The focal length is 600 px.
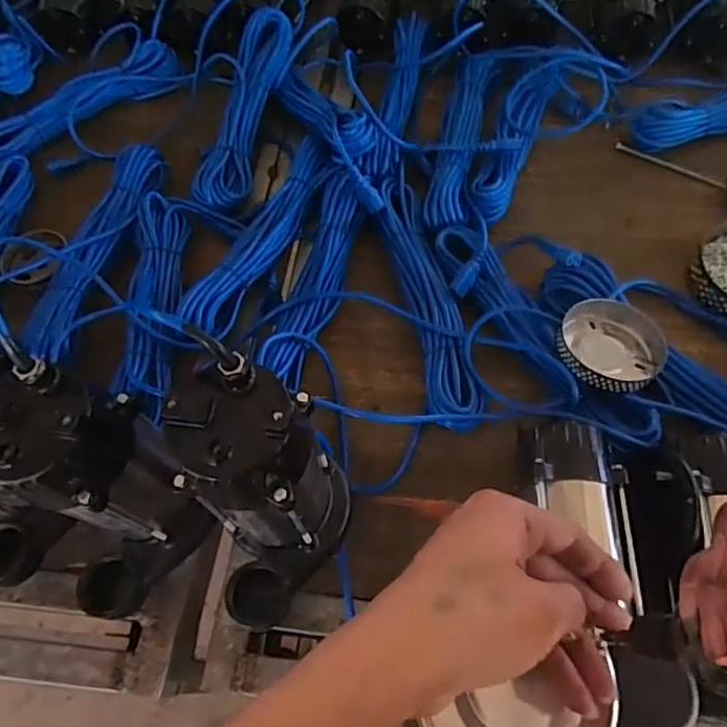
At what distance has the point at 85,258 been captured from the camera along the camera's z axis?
0.768m

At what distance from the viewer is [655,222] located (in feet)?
2.578

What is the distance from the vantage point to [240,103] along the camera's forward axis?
887mm

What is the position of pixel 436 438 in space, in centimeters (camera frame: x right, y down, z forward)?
(8.0, 8.2, 65.5)

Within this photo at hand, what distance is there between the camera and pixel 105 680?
580 millimetres

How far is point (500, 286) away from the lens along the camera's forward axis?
707mm

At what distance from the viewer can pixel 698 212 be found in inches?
30.55

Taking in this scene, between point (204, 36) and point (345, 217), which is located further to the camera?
point (204, 36)

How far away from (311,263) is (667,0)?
736 mm

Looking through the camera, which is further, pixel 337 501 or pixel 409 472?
pixel 409 472

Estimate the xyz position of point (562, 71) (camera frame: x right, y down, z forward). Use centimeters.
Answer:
(29.4, -43.3, 88.1)

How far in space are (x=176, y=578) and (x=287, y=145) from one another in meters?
0.640

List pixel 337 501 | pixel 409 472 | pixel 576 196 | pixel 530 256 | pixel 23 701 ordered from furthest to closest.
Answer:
1. pixel 23 701
2. pixel 576 196
3. pixel 530 256
4. pixel 409 472
5. pixel 337 501

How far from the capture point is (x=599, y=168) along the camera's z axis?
85.4 centimetres

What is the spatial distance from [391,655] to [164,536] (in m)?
0.371

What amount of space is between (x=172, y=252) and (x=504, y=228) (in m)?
0.455

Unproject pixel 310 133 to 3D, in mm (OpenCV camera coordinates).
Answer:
(-73, -318, 826)

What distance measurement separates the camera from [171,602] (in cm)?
59.2

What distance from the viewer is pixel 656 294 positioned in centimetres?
72.6

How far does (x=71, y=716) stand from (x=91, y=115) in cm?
123.5

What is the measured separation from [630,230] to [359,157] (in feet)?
1.228

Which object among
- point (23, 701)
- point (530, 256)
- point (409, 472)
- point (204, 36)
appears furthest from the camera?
point (23, 701)

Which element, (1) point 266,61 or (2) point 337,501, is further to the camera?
(1) point 266,61
